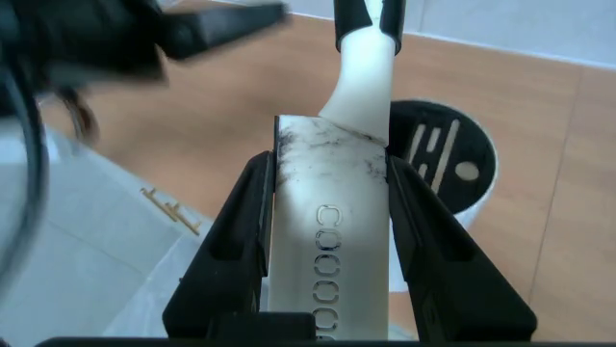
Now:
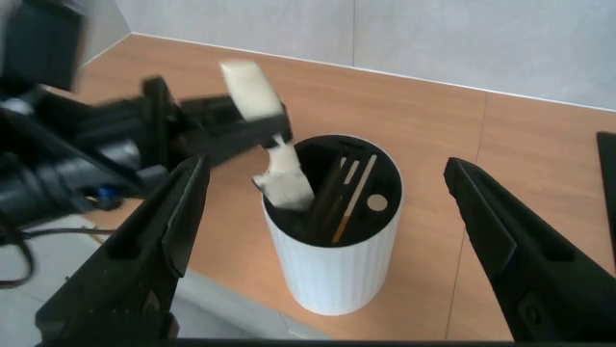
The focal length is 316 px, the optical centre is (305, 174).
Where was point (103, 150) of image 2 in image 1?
moved
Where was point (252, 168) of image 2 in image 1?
hidden
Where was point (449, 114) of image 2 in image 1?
[531, 88]
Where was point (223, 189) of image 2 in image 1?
hidden
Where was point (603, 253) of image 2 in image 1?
out of view
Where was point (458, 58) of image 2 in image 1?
[551, 22]
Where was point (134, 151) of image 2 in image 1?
moved
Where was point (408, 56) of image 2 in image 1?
[487, 20]
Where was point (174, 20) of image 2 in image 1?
out of view
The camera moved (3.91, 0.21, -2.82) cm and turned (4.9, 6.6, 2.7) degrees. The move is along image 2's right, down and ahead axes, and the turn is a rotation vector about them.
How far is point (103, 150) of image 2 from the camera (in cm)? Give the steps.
Same point in image 1: it moved, so can't triangulate
Depth ≈ 23.3 cm
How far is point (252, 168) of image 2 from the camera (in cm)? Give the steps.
Same point in image 1: hidden, so can't triangulate
Depth ≈ 65.4 cm
